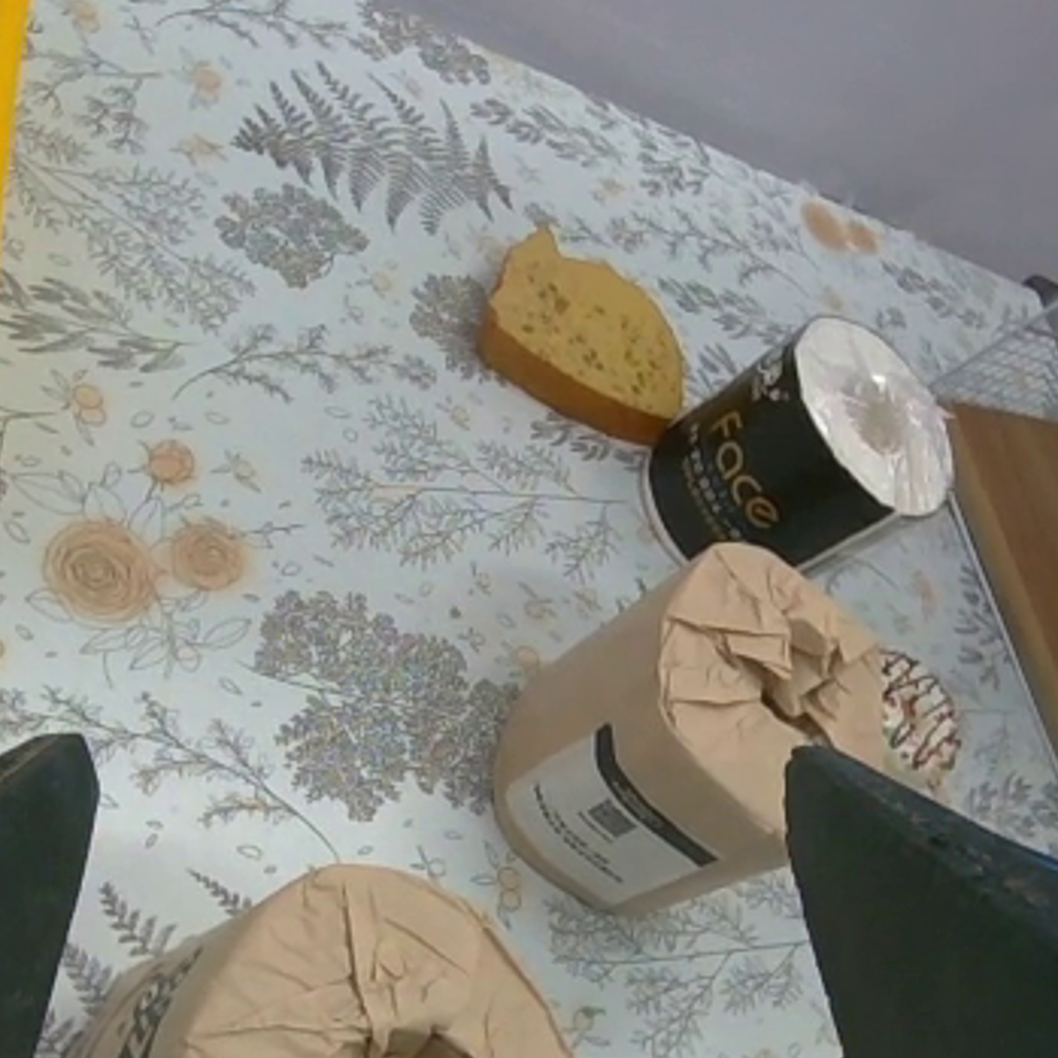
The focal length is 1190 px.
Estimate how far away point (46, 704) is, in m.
0.383
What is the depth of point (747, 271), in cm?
71.2
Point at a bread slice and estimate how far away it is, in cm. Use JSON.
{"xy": [574, 334], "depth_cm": 56.0}
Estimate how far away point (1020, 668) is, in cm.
69.2
